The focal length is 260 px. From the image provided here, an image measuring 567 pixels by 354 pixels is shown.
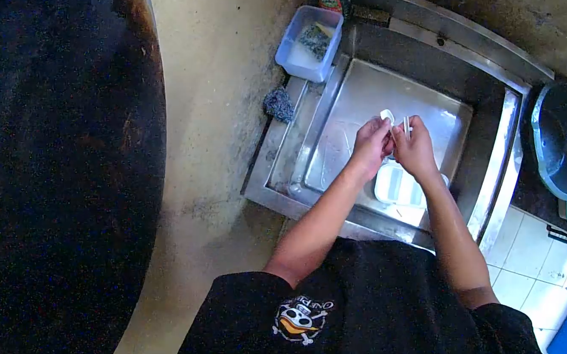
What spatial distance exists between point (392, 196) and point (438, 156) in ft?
0.694

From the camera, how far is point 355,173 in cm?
45.4

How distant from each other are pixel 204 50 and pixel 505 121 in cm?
74.2

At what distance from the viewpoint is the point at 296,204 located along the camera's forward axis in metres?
0.623

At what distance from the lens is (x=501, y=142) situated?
0.513 m

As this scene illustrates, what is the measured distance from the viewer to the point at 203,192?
518 mm

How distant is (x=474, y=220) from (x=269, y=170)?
0.556 m

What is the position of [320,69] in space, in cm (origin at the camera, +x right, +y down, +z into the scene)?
(8.2, -25.4, 57.3)

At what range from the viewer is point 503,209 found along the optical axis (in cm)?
50.1

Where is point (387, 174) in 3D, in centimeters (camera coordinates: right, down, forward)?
(32.4, -0.7, 77.4)

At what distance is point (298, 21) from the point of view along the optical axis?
549 millimetres

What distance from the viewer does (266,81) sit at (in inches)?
22.66

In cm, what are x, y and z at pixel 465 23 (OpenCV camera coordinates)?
(44.2, -39.1, 45.1)

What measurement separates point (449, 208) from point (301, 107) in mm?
425

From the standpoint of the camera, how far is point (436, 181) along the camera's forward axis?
38.4cm

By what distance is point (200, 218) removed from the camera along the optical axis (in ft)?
1.771
